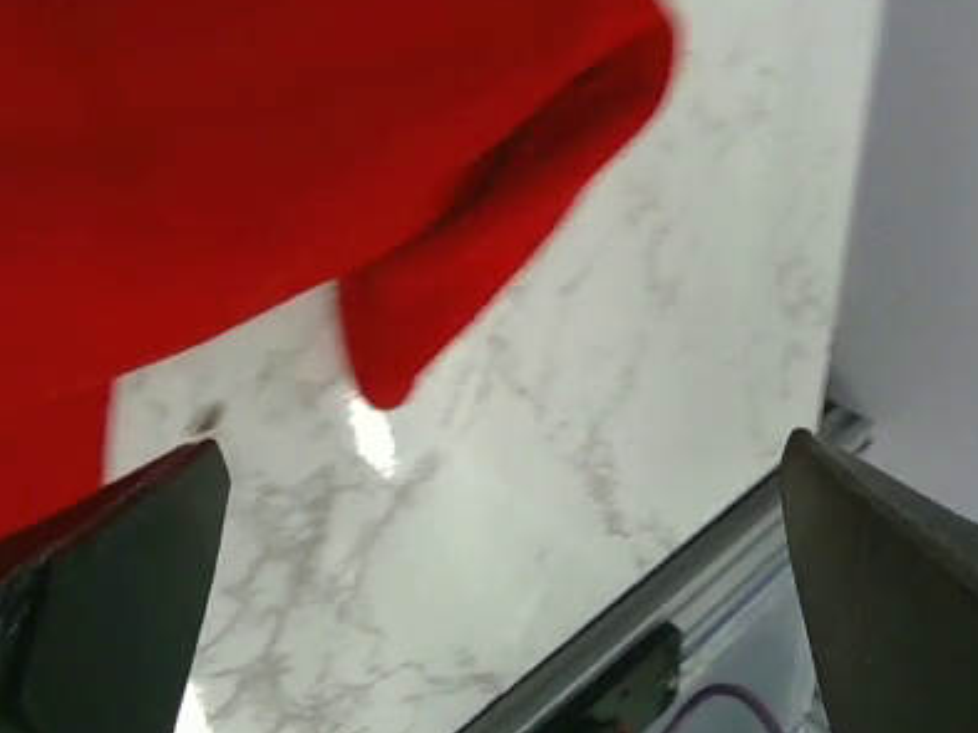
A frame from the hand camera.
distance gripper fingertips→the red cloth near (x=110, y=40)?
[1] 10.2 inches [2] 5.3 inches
2

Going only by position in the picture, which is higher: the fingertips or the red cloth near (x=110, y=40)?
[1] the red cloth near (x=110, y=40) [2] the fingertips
1

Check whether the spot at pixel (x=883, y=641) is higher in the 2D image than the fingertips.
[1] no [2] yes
1

